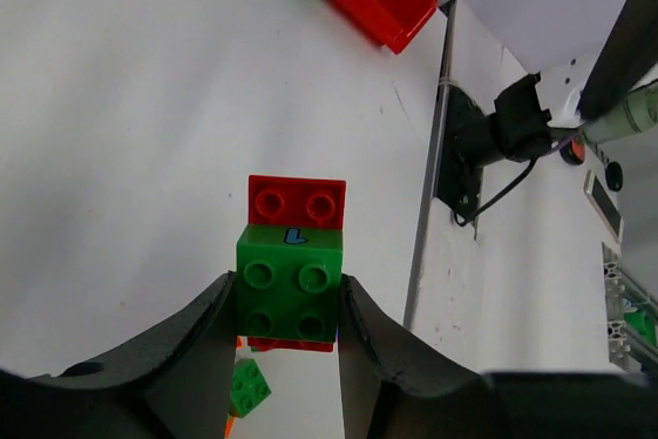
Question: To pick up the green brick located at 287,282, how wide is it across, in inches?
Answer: Close to 1.2 inches.

